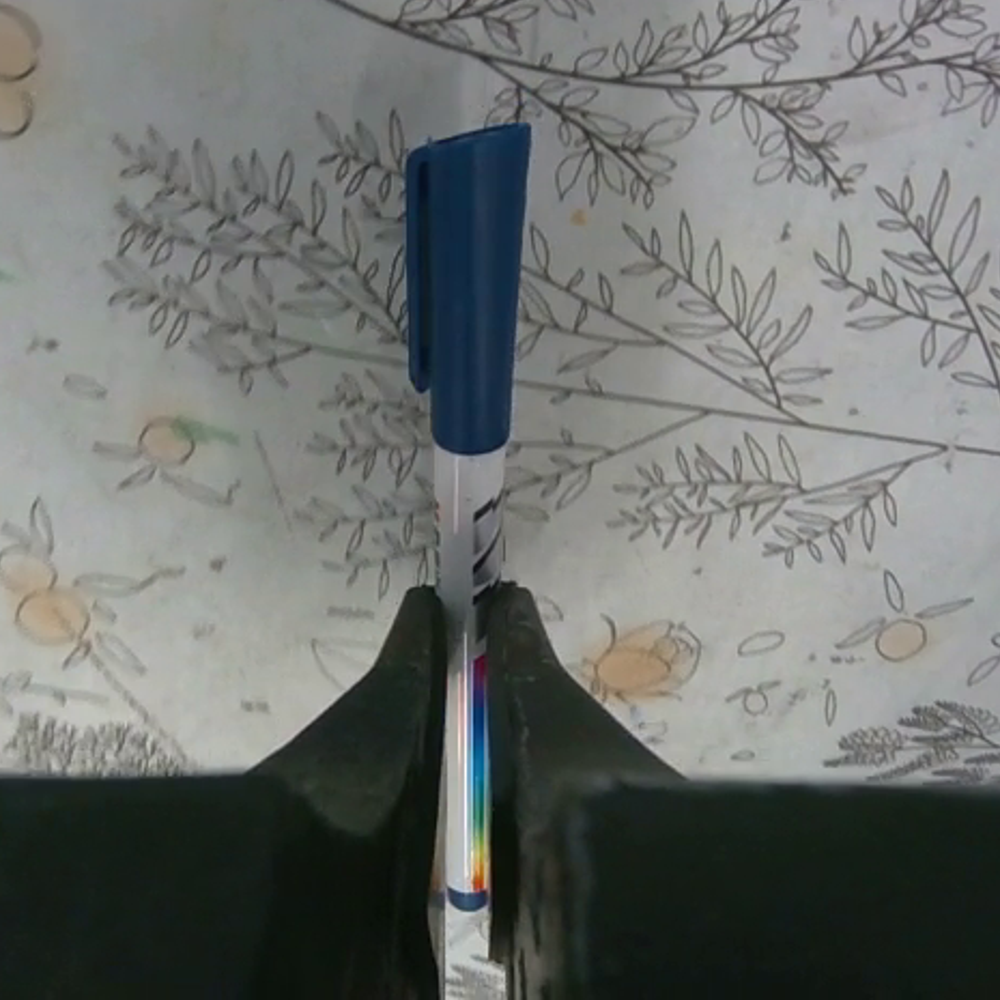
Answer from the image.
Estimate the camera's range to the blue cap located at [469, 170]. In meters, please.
I'd estimate 0.106 m.
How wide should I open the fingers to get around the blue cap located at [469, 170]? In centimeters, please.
roughly 1.4 cm
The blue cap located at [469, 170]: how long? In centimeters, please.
4.0 cm or so.
